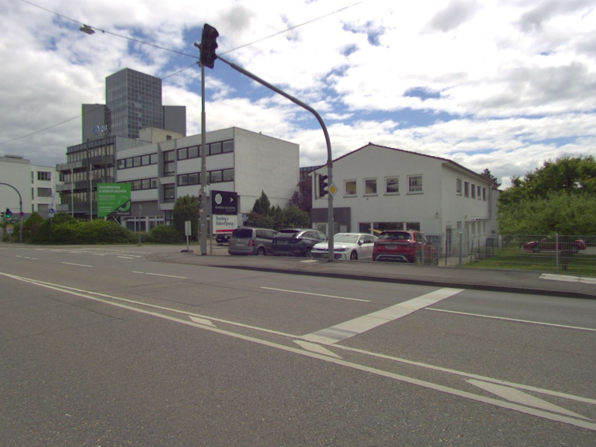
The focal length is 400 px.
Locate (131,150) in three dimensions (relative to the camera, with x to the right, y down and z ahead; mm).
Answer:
(-25837, -10975, 59517)

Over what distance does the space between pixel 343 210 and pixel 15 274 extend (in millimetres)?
24941

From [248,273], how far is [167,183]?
45692mm

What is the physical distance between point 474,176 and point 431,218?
12.5 meters

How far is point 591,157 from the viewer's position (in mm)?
26515

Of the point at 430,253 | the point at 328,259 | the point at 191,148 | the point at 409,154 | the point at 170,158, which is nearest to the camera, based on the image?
the point at 430,253

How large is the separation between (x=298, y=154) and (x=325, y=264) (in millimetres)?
46719

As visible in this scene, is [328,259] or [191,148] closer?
[328,259]

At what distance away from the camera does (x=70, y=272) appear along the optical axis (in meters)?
13.2

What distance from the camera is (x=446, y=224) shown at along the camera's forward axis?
30.4 metres

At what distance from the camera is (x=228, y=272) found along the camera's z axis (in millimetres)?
13916

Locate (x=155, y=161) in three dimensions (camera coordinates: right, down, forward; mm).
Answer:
(-22567, -9457, 60843)

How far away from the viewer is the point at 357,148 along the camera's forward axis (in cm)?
3257

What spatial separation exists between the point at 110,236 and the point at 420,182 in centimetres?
2679

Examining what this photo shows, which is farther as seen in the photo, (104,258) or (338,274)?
(104,258)

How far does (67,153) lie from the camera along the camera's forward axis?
70.6 meters

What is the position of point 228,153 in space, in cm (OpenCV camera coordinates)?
(-859, -843, 4837)

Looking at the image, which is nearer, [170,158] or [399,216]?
[399,216]

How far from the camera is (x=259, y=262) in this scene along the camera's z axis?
614 inches

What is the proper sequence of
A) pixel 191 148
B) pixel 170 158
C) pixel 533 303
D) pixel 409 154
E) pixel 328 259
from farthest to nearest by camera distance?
pixel 170 158 → pixel 191 148 → pixel 409 154 → pixel 328 259 → pixel 533 303

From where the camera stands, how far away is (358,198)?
107ft

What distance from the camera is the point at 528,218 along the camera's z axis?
17.4 metres

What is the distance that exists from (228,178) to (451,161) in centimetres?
3451
